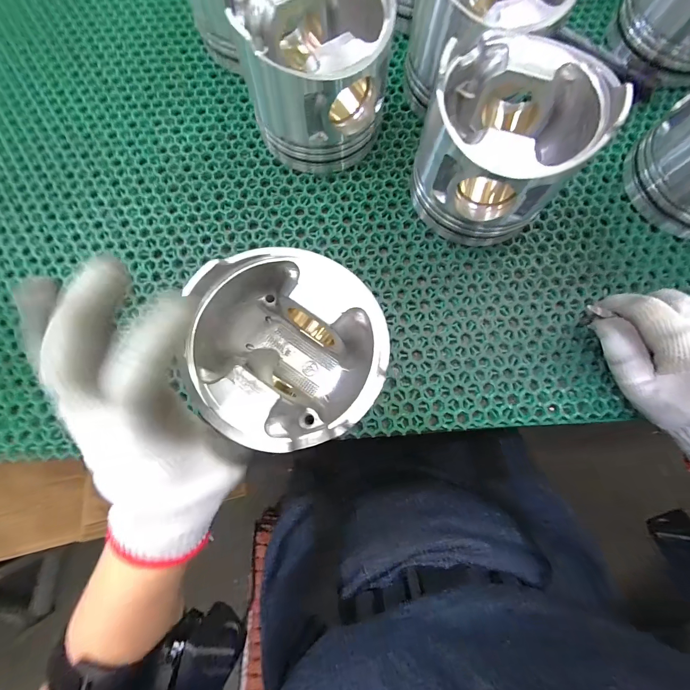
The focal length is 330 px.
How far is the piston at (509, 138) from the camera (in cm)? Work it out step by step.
Edges: (423, 121), (625, 121)
Physical size ≈ 14.9 cm
Apparent size = 625 - 423 = 202 px
Depth = focal length × physical size / apparent size = 330 × 14.9 / 202 = 24.3 cm
